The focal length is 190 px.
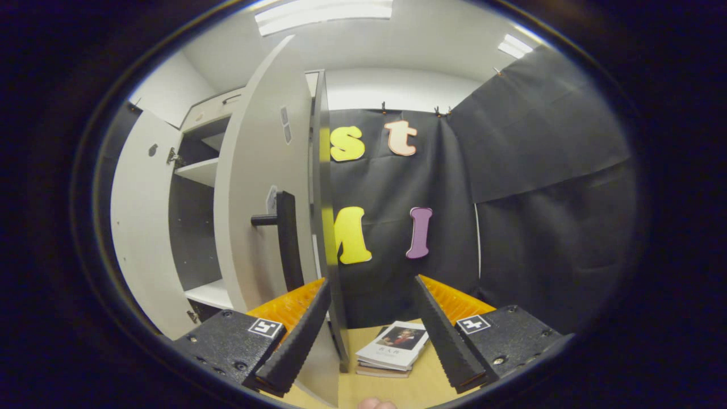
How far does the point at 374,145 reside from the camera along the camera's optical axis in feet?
3.041

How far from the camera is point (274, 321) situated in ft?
0.225

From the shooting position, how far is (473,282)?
0.831 metres

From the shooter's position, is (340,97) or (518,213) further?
(340,97)

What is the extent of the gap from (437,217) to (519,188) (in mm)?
458

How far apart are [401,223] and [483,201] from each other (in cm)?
46.5

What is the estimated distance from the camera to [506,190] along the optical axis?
0.659 metres

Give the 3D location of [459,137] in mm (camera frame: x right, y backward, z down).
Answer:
(578, -918, -490)

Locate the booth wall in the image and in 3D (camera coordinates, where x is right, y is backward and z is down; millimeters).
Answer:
(511,199), at (682, -643, -49)

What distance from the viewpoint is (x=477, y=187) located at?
84.3cm

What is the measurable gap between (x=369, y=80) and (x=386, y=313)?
5.878 ft

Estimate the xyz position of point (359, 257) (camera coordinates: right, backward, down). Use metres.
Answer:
(-0.022, -0.807, 0.251)

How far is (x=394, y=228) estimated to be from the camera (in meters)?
0.840

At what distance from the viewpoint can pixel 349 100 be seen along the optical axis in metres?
1.026

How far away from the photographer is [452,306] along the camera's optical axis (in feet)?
0.293

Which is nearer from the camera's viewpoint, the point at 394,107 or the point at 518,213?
the point at 518,213

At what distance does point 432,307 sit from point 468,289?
103.0cm

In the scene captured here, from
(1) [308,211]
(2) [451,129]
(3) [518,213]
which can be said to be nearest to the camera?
(1) [308,211]
